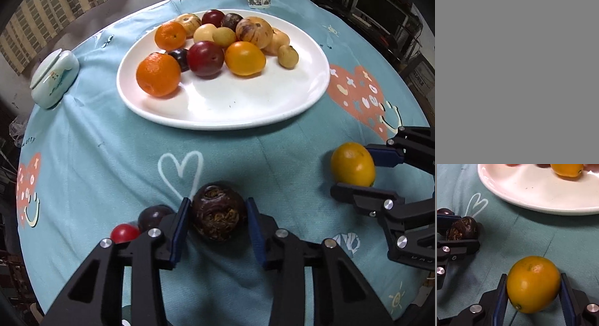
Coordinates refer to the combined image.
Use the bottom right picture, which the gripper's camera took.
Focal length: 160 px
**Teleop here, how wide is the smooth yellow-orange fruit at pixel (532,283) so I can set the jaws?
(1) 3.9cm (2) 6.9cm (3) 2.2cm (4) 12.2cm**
1

